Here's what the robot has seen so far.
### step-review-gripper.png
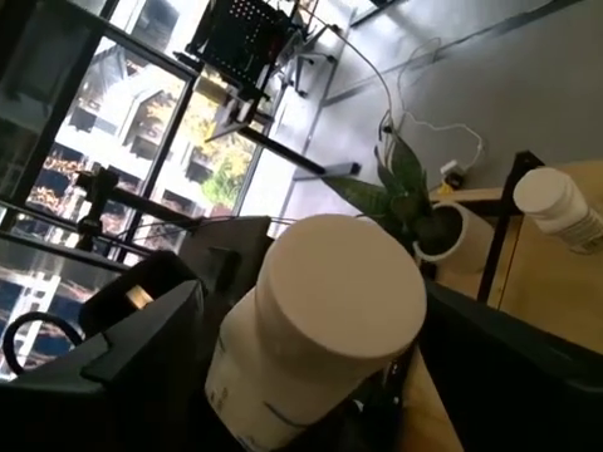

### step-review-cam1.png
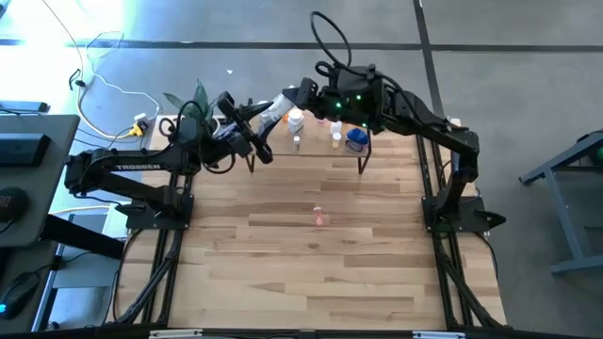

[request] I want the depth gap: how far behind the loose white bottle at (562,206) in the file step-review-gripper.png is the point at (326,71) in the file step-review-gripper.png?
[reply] 321.0 centimeters
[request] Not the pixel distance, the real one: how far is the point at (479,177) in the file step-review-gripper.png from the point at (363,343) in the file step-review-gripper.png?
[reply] 191.2 centimeters
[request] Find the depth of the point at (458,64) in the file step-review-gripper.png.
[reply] 223.1 centimeters
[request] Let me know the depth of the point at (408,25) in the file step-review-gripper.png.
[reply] 276.8 centimeters
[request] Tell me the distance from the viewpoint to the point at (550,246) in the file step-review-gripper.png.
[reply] 39.9 centimeters
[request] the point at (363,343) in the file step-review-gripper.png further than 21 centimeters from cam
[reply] no
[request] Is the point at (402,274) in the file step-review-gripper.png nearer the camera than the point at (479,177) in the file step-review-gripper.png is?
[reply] yes
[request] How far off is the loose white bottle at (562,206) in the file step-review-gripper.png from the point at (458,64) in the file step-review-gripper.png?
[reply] 218.3 centimeters
